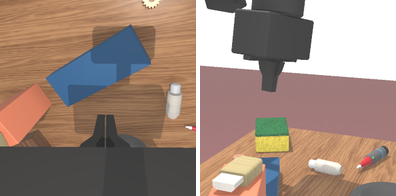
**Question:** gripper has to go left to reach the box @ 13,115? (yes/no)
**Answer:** Yes

